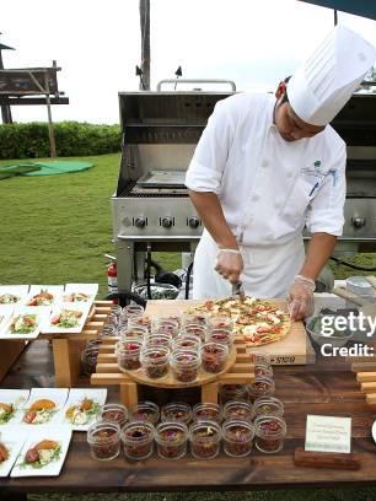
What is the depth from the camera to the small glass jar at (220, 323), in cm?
151.5
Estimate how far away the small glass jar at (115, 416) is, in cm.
129.1
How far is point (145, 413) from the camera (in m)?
1.323
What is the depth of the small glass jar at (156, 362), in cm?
129.2
